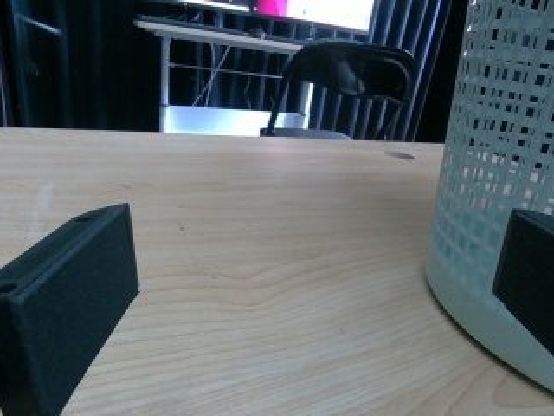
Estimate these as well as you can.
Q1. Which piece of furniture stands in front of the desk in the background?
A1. A black folding chair

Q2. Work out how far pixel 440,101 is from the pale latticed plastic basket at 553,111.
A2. Somewhere around 84.0 in.

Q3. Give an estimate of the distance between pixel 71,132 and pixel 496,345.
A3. My estimate is 19.4 in.

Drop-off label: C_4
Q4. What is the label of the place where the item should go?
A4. The item should go to C_4.

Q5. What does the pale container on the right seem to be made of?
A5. Plastic

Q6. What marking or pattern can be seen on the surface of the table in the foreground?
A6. It has a light wood-grain pattern with wavy lines.

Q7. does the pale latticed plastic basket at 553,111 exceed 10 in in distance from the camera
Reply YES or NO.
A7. NO.

